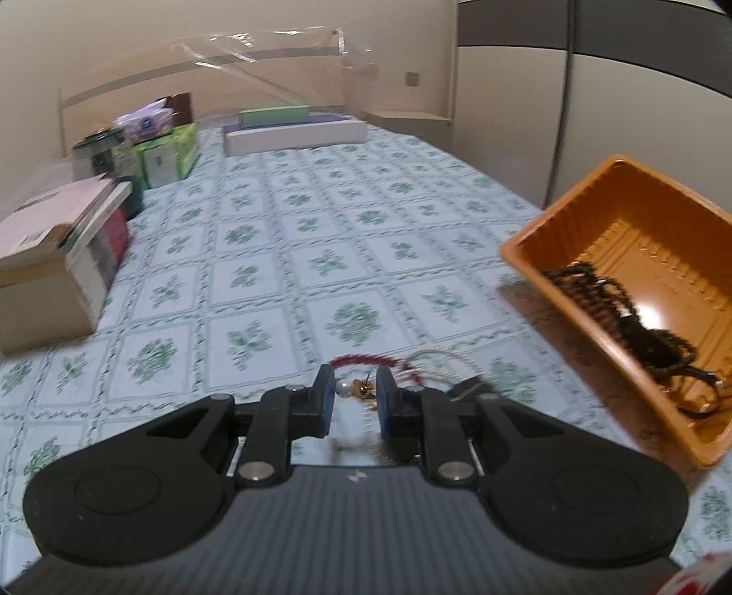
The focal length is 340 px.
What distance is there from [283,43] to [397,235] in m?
1.588

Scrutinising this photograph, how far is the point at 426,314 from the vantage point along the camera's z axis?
28.6 cm

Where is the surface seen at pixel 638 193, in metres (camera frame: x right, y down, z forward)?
(0.313, -0.106, 0.270)

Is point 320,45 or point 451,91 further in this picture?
point 451,91

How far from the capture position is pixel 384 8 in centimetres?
141.6

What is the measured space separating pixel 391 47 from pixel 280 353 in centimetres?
195.5

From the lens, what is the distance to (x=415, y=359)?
0.244m

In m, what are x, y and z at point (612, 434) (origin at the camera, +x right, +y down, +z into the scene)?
(0.181, 0.103, 0.173)

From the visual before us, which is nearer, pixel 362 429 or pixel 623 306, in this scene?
pixel 362 429

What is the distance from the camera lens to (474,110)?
5.430 ft

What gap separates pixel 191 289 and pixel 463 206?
39.2cm

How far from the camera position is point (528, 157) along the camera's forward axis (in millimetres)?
1372

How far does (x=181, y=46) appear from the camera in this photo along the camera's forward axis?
121.2 cm

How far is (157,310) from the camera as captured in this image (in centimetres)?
28.7

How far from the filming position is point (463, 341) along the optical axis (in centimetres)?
25.8

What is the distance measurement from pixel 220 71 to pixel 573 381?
1825 mm

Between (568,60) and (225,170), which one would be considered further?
(568,60)
